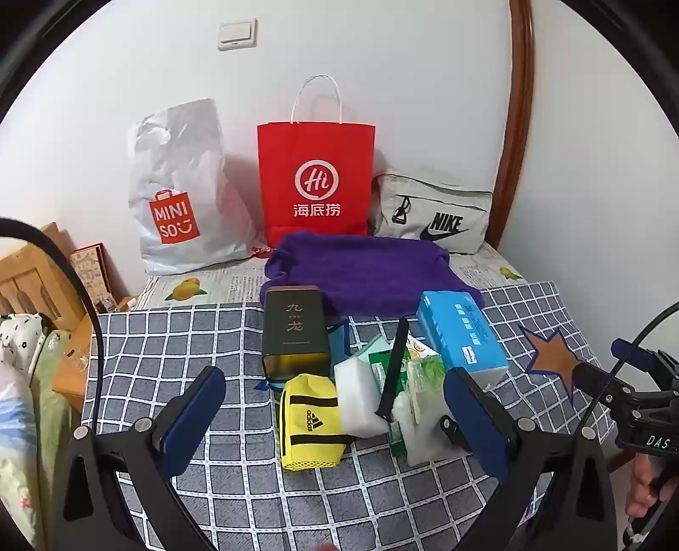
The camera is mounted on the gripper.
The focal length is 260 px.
Find the distance between pixel (130,330) and pixel (428,182). Answer in mm. A rough figure will do. 680mm
Camera-to-pixel (450,198) range? Answer in mm. A rough figure will do. 558mm
From the camera, how far is pixel (130,330)? Answer in mm. A rough figure will do. 336mm
Could you work out the distance between pixel (166,269) and pixel (352,390)? Answer in mm. A rough figure will do. 451mm
From the camera's point of view, which is nearer: pixel (352,390) or pixel (428,182)? pixel (352,390)
